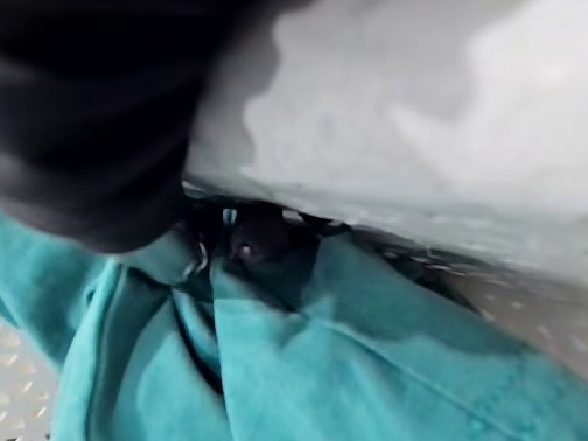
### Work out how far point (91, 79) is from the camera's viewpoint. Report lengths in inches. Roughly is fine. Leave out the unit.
2

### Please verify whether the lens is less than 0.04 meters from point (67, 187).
No.

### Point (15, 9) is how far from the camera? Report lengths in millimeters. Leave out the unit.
44

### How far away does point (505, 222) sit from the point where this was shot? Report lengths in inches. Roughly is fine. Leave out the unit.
2

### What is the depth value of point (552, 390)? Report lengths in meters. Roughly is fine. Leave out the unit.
0.07

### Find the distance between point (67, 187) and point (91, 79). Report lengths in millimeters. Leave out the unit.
19

